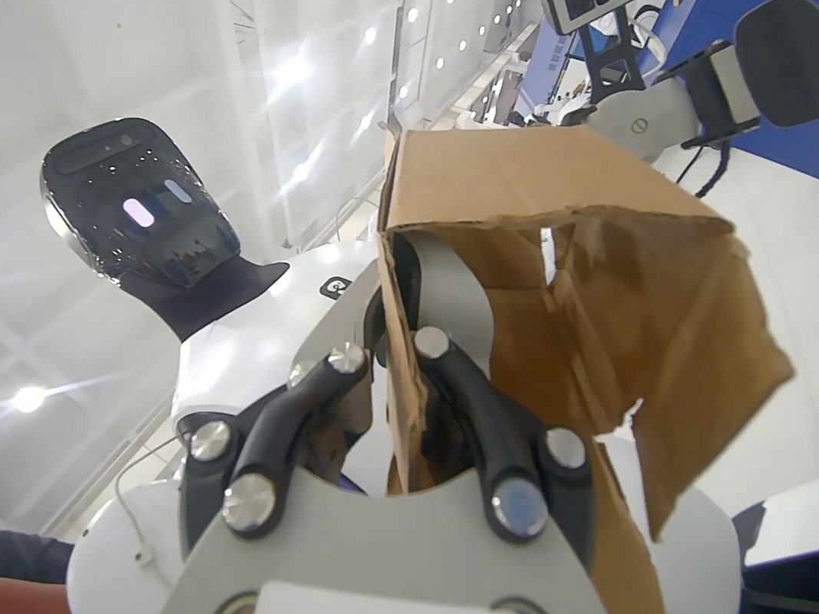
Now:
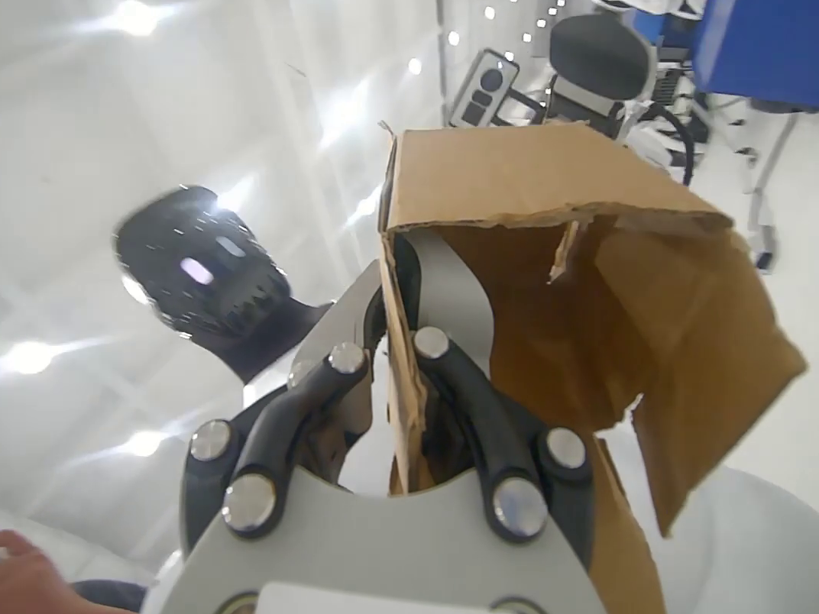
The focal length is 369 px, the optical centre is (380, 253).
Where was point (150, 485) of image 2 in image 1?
[35, 442]
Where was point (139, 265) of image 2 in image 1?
[67, 198]
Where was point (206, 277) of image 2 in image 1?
[148, 220]
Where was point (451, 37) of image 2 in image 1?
[411, 13]
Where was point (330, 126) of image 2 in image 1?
[274, 81]
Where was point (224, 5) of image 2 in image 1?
out of view
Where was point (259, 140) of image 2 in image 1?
[194, 81]
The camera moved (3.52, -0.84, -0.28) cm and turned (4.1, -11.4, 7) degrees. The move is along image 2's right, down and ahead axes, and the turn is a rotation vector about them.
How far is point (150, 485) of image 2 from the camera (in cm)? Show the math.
Same point in image 1: (35, 442)
Lens distortion: too large to triangulate
Depth ≈ 354.3 cm
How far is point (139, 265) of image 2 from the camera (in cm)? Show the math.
Same point in image 1: (67, 198)
Lens distortion: too large to triangulate
Depth ≈ 41.6 cm
